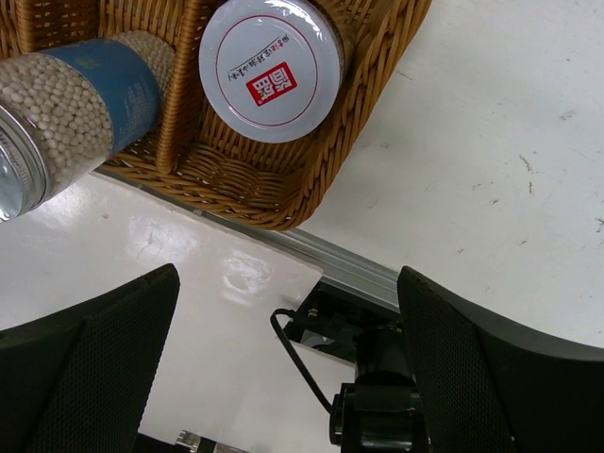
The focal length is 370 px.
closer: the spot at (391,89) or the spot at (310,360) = The spot at (391,89).
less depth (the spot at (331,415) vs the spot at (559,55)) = The spot at (559,55).
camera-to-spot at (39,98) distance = 15.1 cm.
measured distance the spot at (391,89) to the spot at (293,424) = 53.3 cm.
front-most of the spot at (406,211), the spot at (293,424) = The spot at (406,211).
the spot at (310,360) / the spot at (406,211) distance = 25.1 cm.
